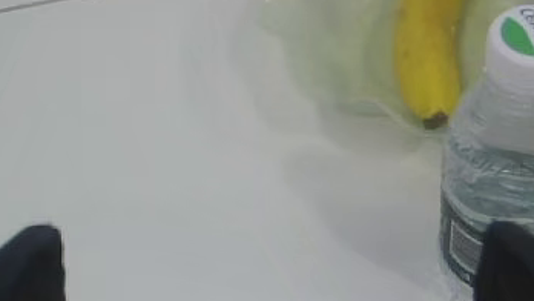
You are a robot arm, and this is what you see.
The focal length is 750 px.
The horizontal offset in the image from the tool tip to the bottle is 0.102 m right.
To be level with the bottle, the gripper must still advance 0.171 m.
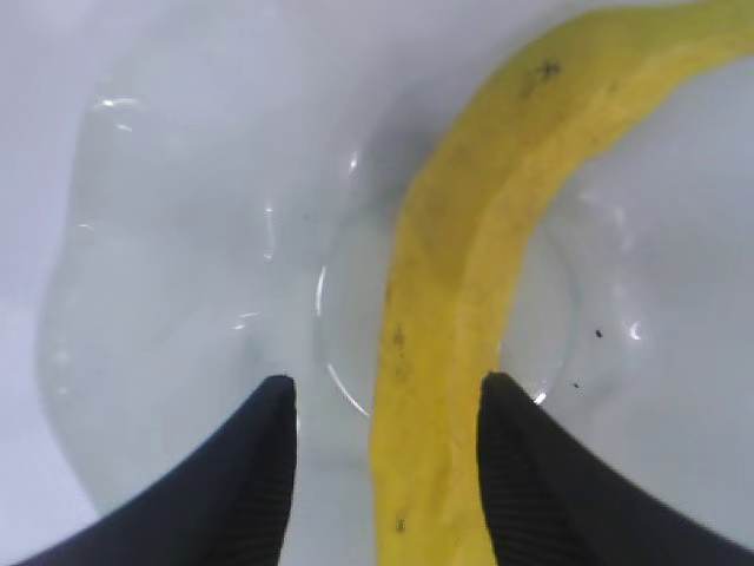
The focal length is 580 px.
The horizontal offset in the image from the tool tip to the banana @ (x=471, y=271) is 0.023 m right.
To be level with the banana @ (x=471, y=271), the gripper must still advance 0.045 m.
